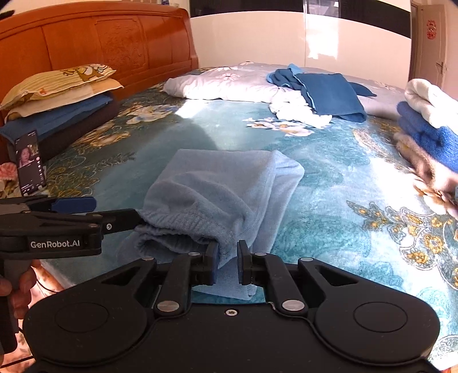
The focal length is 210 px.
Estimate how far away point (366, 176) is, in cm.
32.2
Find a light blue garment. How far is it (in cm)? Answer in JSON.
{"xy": [226, 197], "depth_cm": 20.5}
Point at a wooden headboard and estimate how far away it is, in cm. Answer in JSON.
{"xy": [146, 42], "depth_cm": 98.3}
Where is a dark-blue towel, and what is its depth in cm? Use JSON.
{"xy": [75, 114], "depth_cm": 49.6}
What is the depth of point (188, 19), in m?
1.361
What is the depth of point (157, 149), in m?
0.442
